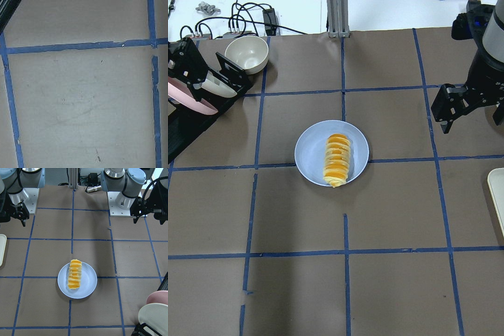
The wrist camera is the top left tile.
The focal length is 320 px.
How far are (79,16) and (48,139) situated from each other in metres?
0.213

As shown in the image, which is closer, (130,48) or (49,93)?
(130,48)

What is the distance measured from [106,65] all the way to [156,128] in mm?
134

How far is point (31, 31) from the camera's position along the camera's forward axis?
517mm

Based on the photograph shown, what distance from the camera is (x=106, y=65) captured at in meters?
0.511

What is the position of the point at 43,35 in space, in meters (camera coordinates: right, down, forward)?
(-0.063, -0.077, 0.516)

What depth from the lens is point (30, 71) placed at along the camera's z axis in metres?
0.531

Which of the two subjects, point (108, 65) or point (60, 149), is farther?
point (60, 149)

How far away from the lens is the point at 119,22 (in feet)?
1.620

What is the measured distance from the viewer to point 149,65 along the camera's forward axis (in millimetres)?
500

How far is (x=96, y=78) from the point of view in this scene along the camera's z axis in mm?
517

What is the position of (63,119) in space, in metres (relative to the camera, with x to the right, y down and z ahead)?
(-0.035, 0.061, 0.540)

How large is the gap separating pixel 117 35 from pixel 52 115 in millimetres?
172

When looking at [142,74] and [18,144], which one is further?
[18,144]

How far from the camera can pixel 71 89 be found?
527 millimetres

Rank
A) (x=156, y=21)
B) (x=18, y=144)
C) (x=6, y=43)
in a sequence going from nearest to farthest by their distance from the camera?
1. (x=156, y=21)
2. (x=6, y=43)
3. (x=18, y=144)

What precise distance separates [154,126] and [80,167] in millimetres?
148

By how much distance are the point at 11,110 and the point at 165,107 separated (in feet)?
0.848

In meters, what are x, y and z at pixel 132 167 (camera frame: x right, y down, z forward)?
(0.084, 0.144, 0.538)

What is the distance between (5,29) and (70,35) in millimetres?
101

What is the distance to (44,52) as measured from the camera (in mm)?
521

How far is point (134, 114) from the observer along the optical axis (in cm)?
51.9

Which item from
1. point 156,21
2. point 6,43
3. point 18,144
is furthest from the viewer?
point 18,144
